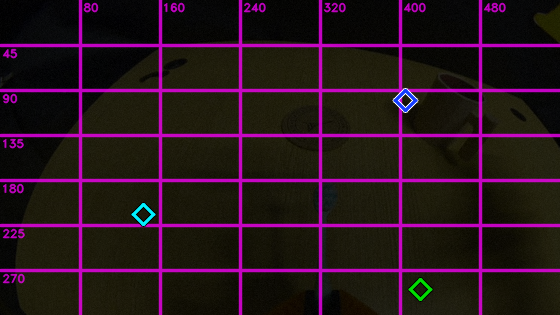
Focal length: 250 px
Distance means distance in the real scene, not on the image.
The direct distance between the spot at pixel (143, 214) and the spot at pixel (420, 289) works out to 286 millimeters.
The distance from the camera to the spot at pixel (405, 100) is 376 millimeters.
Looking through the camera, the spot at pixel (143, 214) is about 219 millimeters away.
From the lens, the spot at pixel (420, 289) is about 161 millimeters away.
